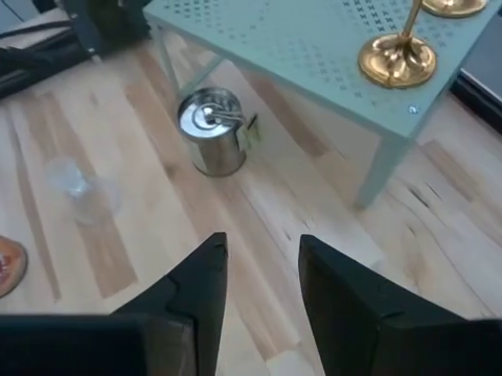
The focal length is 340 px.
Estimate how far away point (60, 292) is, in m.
0.406
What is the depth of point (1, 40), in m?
0.641
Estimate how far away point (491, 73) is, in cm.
137.6
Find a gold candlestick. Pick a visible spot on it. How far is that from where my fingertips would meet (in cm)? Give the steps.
Where the fingertips would meet: at (265, 248), depth ≈ 10.9 cm
Gold candlestick: at (396, 56), depth ≈ 29.7 cm
Ahead = object depth - fingertip depth = 29.7 - 10.9 = 18.8 cm
Right of the fingertips ≈ 13.5 cm
Down from the fingertips ≈ -13.6 cm
Distance = √(ahead² + right² + down²) = √(18.8² + 13.5² + (-13.6)²) = 26.8 cm
